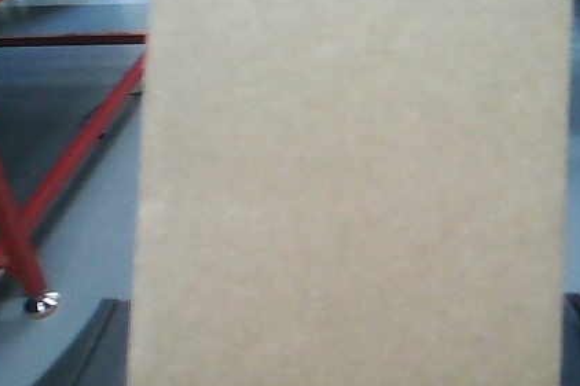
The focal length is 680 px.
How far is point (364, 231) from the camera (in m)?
0.075
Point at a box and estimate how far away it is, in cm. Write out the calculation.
Pixel: (355, 124)
Opposite edges: (140, 171), (564, 185)
Size in pixels = √((564 - 140)² + (185 - 171)²) = 424 px
Actual size ≈ 4.7 cm
Distance from the camera = focal length × actual size / size in pixels = 680 × 4.7 / 424 = 7.5 cm
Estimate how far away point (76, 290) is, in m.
1.585
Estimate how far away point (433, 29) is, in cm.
7.5
